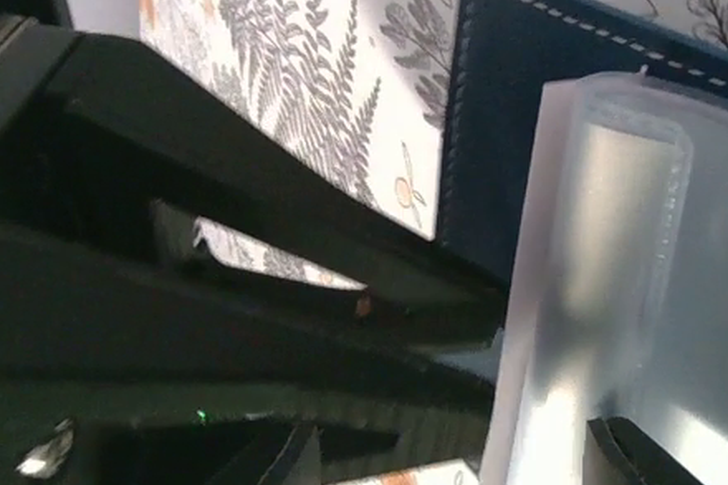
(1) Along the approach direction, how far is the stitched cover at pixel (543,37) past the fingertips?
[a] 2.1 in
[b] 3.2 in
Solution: a
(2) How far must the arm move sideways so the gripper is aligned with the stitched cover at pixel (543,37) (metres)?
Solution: 0.014 m to the right.
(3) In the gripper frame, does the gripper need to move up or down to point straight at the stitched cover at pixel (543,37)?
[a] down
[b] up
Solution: b
